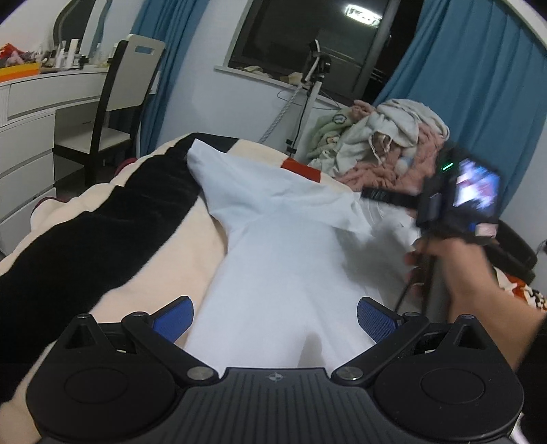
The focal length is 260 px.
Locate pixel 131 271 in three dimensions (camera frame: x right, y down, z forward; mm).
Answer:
(-127, 31, 197)

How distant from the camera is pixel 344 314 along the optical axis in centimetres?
25.5

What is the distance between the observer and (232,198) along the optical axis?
1.122ft

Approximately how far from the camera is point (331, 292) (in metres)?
0.275

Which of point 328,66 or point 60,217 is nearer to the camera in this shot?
point 60,217

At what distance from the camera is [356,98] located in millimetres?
1532

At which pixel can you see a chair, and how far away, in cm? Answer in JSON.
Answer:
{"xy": [120, 99], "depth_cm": 90.2}

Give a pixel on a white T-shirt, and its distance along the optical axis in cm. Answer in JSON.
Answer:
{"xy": [274, 253], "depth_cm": 29.0}

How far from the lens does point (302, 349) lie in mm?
205

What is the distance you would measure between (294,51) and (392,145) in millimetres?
1037

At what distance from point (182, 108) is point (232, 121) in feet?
1.417

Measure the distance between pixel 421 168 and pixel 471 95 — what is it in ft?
3.265

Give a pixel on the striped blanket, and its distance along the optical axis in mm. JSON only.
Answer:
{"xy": [103, 232], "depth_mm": 205}

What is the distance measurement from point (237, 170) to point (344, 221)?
7.85 inches

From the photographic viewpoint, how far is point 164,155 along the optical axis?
0.362 metres

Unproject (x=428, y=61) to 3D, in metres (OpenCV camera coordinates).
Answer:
(0.988, -1.125, 1.123)

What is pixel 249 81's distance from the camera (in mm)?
1512

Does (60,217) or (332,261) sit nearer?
(60,217)

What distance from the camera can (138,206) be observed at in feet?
0.842

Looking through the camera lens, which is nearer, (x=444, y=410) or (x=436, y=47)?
(x=444, y=410)

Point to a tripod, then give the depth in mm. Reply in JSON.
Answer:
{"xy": [310, 105], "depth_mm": 1209}
